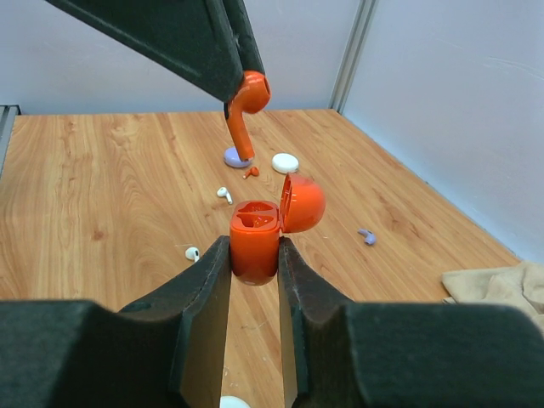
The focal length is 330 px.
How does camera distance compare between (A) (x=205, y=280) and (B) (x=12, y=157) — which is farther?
(B) (x=12, y=157)

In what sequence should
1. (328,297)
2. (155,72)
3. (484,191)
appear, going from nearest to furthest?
(328,297)
(484,191)
(155,72)

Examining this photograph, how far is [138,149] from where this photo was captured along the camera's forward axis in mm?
576

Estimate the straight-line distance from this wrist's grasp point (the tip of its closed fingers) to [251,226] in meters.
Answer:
0.015

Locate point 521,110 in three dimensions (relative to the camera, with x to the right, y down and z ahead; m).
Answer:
(0.402, -0.147, 0.522)

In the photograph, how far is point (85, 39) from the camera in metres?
0.591

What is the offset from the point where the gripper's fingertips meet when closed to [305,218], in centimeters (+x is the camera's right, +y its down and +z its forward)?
(2.1, -1.3, -1.9)

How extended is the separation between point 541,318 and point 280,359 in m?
0.294

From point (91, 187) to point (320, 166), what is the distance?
39.4cm

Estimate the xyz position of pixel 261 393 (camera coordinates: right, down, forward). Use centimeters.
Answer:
(-0.7, 17.5, 30.0)

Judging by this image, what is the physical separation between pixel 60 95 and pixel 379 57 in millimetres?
686

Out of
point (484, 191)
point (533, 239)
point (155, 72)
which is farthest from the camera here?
point (155, 72)

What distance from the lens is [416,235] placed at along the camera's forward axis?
525 millimetres

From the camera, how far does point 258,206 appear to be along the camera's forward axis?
0.146m

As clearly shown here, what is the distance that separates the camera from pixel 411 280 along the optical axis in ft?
1.459

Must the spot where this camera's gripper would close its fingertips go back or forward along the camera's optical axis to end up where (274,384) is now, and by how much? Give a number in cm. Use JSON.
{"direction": "forward", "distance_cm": 15.9}

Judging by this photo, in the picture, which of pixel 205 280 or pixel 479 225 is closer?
pixel 205 280

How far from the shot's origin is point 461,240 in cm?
53.7

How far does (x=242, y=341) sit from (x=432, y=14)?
0.678 metres

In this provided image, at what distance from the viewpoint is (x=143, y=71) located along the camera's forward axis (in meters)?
0.664

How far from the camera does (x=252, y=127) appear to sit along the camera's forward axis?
72.2cm

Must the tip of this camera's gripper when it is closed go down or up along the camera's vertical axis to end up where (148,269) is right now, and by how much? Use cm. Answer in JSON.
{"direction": "down", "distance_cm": 5.9}

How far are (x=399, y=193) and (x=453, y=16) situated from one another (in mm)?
336

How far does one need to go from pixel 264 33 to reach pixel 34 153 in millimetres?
506

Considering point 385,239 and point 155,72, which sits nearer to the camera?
point 385,239

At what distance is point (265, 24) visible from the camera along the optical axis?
27.86 inches

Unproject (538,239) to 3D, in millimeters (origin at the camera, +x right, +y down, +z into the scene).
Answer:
(434, 60, 527)
